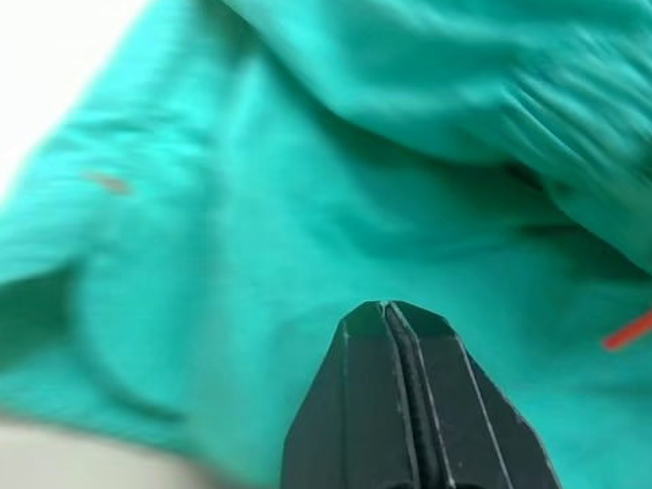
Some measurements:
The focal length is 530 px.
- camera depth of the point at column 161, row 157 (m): 0.125
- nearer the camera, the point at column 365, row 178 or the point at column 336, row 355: point at column 336, row 355
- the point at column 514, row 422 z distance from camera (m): 0.063
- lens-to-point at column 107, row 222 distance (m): 0.110
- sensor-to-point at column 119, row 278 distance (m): 0.105
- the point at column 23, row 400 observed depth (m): 0.097
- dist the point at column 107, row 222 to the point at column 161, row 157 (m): 0.023
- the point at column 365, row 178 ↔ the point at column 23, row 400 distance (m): 0.084
